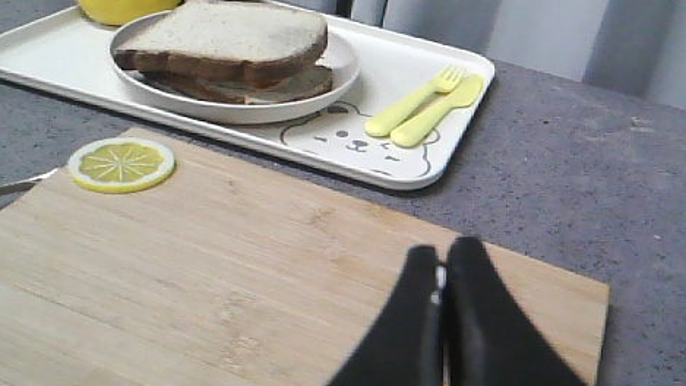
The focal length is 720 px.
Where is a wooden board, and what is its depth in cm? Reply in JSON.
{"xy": [158, 326], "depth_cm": 33.5}
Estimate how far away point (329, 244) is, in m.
0.407
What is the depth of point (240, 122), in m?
0.525
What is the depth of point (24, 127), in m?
0.484
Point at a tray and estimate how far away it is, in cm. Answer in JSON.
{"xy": [57, 53], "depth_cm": 58.5}
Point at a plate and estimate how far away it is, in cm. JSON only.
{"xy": [341, 57], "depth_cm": 65.0}
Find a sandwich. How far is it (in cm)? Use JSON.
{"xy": [217, 50], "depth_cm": 53.3}
